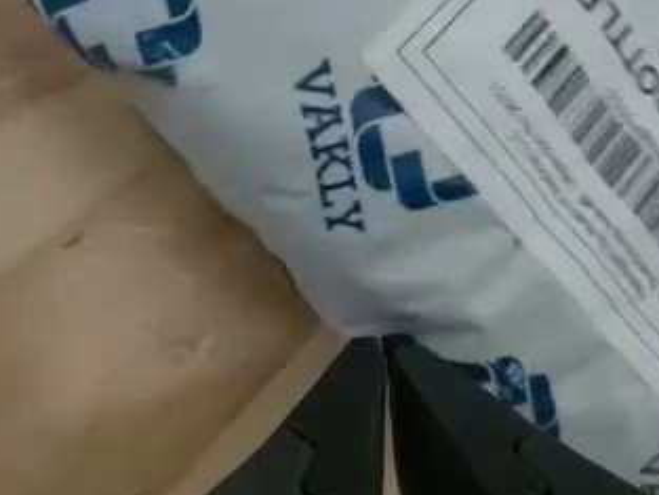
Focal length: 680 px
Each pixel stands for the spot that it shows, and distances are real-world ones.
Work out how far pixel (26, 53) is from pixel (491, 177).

approx. 7.6 cm

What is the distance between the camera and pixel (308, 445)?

approx. 6.9 cm

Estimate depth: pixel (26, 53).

approx. 10.9 cm

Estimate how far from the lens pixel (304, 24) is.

approx. 9.4 cm

